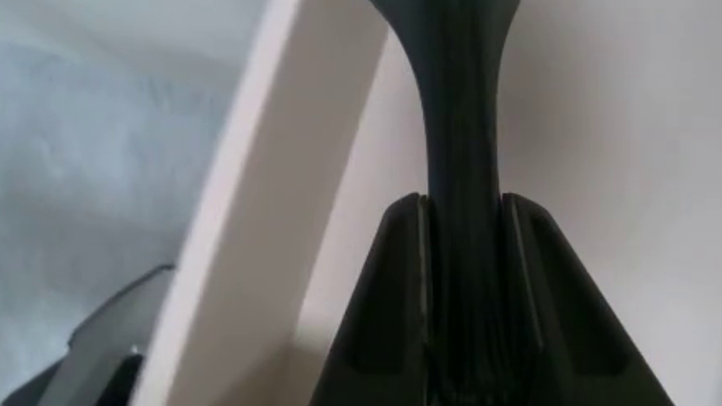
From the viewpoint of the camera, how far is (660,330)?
0.34m

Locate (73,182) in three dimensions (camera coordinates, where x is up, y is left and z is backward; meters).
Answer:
(0.034, 0.494, -0.996)

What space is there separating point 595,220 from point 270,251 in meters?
0.23

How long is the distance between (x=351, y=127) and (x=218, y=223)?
148mm

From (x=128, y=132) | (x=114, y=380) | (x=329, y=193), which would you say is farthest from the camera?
(x=128, y=132)

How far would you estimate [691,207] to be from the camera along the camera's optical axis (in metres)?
0.36

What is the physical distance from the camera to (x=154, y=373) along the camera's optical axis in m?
0.30

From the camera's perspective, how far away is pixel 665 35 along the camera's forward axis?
1.241 ft

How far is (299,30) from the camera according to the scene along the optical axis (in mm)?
325

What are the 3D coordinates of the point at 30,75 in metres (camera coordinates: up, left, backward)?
(0.227, 0.584, -1.040)

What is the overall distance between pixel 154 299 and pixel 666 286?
55.3cm

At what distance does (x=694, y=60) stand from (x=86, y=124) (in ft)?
3.12

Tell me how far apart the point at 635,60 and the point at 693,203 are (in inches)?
4.53

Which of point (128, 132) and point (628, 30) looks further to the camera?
point (128, 132)

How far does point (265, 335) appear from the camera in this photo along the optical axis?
0.38 meters

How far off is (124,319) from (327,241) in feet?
1.19

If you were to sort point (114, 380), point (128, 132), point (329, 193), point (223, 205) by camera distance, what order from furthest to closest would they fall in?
point (128, 132), point (114, 380), point (329, 193), point (223, 205)

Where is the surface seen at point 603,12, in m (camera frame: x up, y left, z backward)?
(0.145, -0.184, -0.392)

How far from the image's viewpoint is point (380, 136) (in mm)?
422

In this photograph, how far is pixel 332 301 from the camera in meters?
0.41

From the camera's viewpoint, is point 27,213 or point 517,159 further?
point 27,213

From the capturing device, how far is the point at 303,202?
0.38 metres

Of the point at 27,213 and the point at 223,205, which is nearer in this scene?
the point at 223,205
